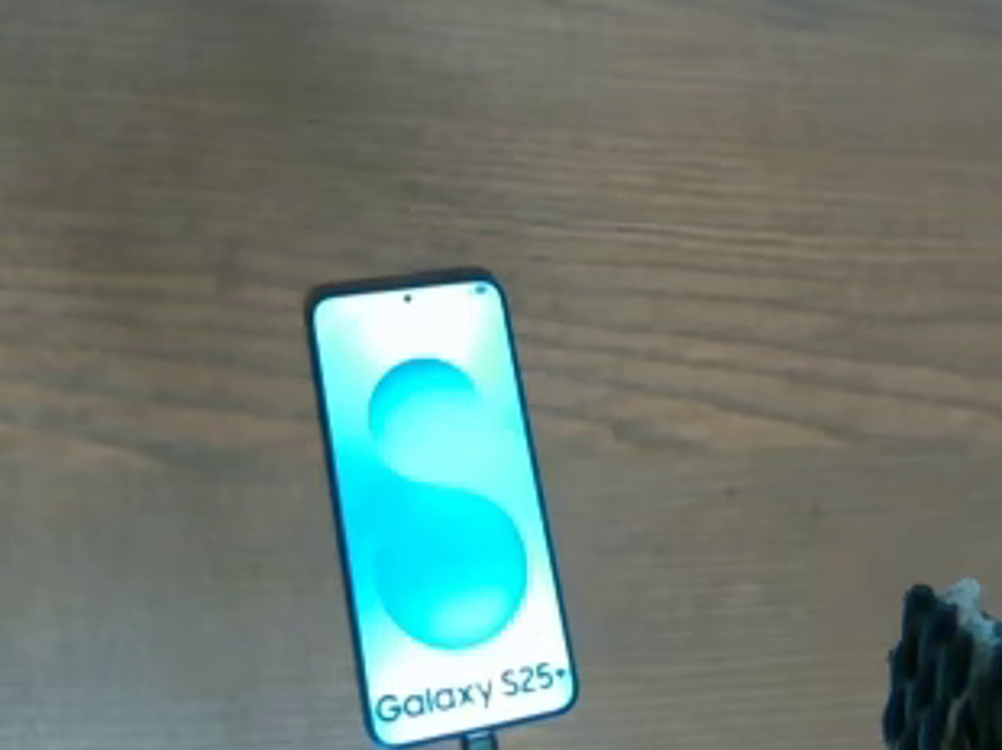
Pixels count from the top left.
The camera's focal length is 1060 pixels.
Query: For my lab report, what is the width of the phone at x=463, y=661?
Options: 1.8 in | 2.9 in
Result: 2.9 in
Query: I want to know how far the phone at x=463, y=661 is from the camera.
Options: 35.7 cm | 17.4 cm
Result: 35.7 cm
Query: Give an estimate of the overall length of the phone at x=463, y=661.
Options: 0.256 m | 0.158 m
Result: 0.158 m
